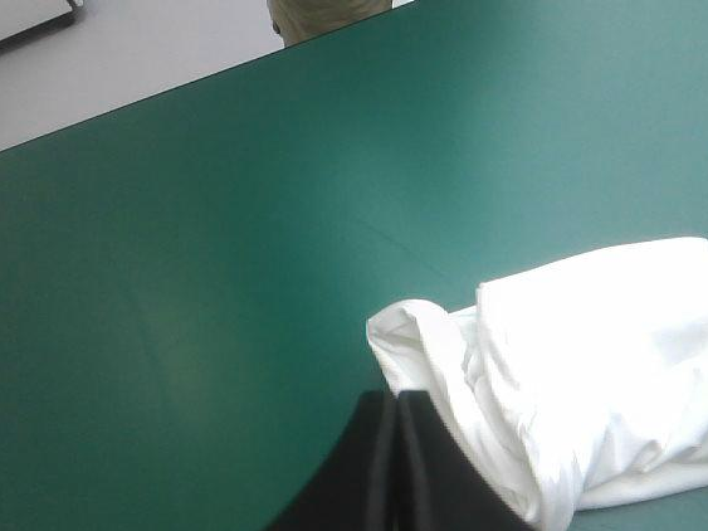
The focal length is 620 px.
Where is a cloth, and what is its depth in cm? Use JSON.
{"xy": [621, 420], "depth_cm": 37.3}
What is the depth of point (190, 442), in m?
0.455
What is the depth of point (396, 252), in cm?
49.8
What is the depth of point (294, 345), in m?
0.477
